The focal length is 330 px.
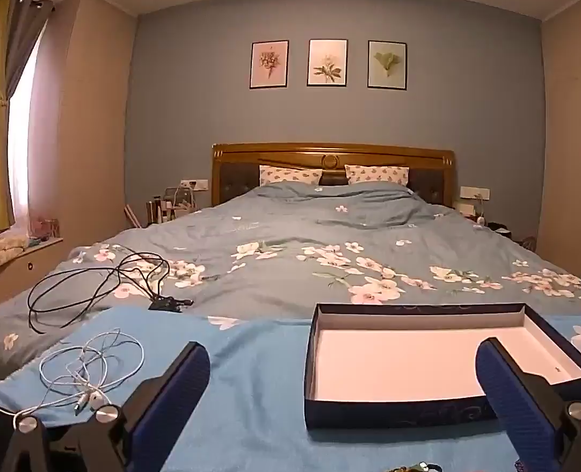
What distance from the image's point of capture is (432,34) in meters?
2.048

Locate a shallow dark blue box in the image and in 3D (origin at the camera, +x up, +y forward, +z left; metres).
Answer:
[393, 417], at (-0.145, 0.226, -0.078)

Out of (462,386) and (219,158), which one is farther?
(219,158)

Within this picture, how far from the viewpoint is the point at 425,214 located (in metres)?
1.815

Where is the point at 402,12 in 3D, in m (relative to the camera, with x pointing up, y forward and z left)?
(1.772, 2.052, -0.798)

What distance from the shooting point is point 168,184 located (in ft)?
8.701

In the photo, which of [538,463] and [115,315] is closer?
[538,463]

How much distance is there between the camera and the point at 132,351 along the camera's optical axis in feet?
1.111

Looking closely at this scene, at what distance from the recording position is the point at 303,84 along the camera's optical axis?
2311 mm

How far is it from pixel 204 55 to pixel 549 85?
2833 millimetres

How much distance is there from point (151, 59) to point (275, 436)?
121.58 inches

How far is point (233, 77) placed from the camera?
238.5 cm

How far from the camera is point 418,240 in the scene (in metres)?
1.251

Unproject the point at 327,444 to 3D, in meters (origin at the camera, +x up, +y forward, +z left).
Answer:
(-0.161, 0.218, -0.023)

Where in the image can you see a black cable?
(97, 283)

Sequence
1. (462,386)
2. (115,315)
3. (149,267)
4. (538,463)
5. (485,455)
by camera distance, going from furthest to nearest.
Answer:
(149,267)
(115,315)
(462,386)
(485,455)
(538,463)

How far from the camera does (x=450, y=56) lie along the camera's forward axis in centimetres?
206.1

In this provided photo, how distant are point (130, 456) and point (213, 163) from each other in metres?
2.555

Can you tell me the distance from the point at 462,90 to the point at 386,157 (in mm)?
836
